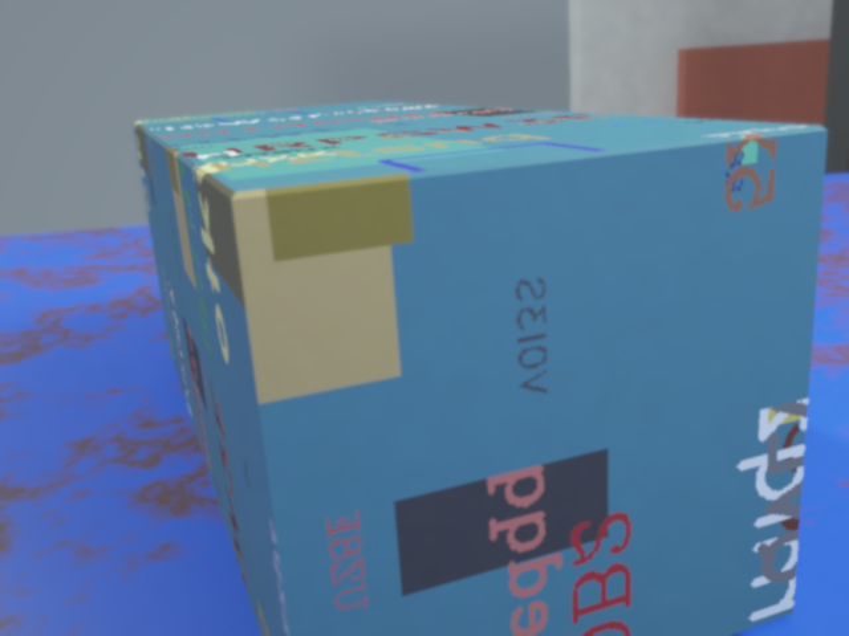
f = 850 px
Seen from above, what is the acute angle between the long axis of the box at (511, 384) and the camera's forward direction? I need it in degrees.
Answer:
20
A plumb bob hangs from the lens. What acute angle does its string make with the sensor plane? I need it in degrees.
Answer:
17
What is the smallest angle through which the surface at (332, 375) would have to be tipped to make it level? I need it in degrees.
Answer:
90
